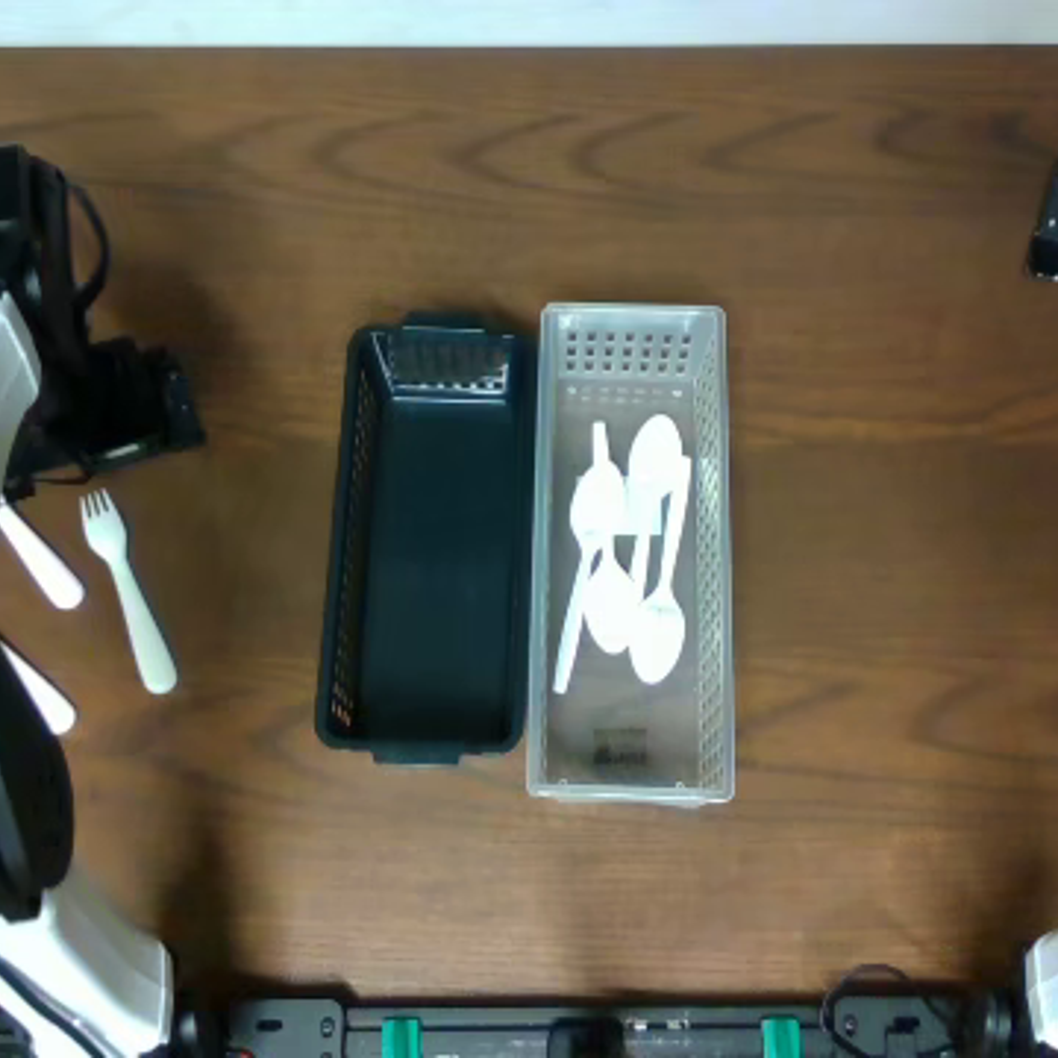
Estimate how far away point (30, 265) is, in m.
0.603
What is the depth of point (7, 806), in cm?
46.5
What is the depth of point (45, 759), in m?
0.508
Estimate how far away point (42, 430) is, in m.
0.718
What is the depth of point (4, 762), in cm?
46.5
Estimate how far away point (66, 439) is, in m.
0.738
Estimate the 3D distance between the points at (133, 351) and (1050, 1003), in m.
0.603
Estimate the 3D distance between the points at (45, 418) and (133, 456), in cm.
8.1
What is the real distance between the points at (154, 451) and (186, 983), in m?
0.298
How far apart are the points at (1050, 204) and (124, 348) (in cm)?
50.9
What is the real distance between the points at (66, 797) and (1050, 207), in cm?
53.9
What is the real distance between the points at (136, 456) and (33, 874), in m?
0.348
